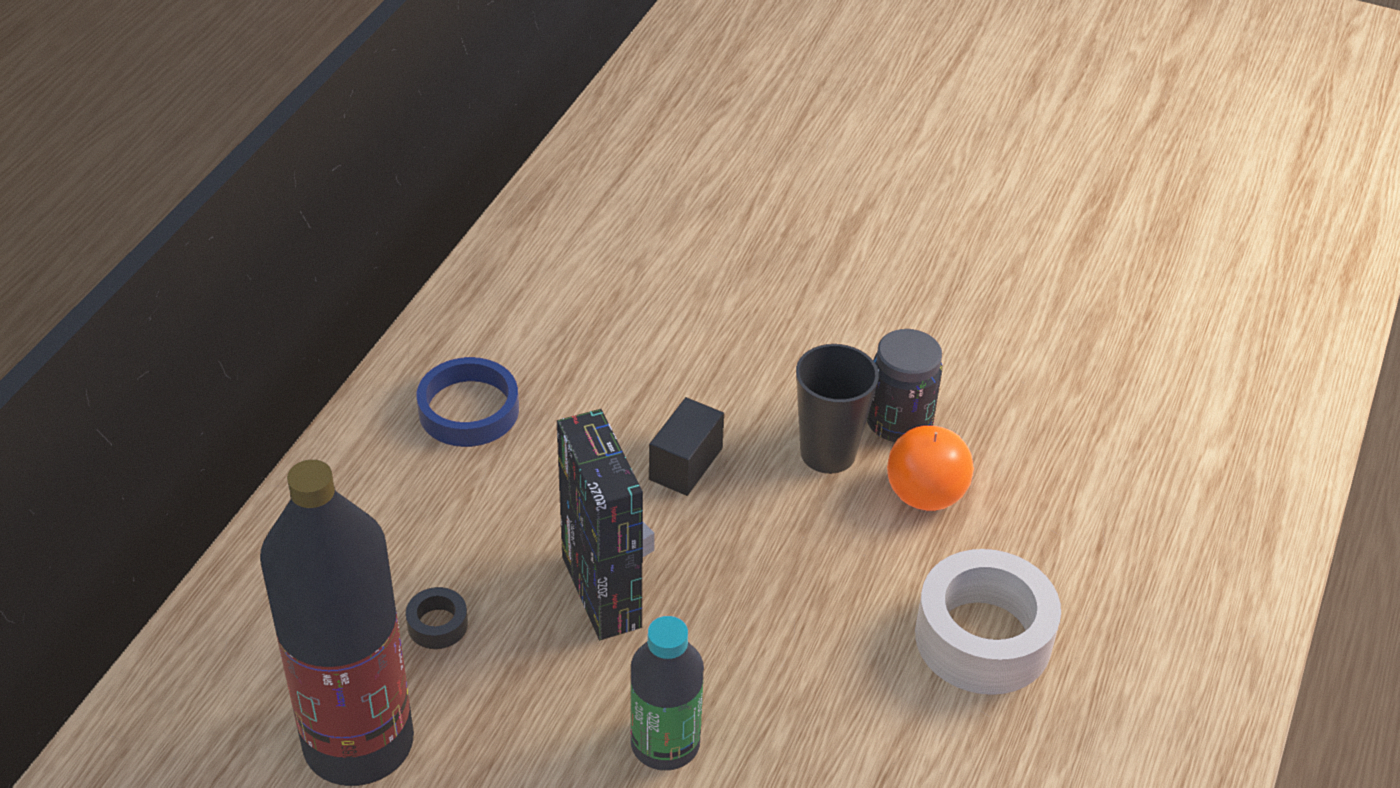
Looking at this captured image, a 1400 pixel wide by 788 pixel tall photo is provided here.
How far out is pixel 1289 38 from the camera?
2.191m

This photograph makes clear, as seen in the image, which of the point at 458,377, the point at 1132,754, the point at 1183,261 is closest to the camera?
the point at 1132,754

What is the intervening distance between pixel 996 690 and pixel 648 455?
1.273 ft

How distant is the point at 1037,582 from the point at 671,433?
34.6 cm

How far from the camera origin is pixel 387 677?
1.372 metres

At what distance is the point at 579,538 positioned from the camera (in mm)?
1514

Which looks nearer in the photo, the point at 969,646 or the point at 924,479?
the point at 969,646

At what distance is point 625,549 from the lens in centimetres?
147.3

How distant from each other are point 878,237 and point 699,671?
0.664 meters

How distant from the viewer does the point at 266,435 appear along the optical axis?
187.6 centimetres

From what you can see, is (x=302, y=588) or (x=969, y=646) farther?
(x=969, y=646)

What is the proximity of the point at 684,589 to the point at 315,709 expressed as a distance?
1.153 feet

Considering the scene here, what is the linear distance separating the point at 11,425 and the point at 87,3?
2.524 meters

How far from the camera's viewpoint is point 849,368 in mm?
1662

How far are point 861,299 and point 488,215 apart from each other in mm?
399

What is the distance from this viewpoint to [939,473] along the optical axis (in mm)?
1607

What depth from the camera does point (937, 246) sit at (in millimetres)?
1909

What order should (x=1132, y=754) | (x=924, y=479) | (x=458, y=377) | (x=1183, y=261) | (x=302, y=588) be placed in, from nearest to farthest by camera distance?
1. (x=302, y=588)
2. (x=1132, y=754)
3. (x=924, y=479)
4. (x=458, y=377)
5. (x=1183, y=261)

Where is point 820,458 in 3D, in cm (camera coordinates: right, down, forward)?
(10.8, 5.8, 166.8)

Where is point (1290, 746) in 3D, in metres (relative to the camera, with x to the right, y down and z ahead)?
(0.820, 0.489, 2.574)

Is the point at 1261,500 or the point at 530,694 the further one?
the point at 1261,500

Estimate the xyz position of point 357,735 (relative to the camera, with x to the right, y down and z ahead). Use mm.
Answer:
(-257, 257, 1394)

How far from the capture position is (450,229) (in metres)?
2.135
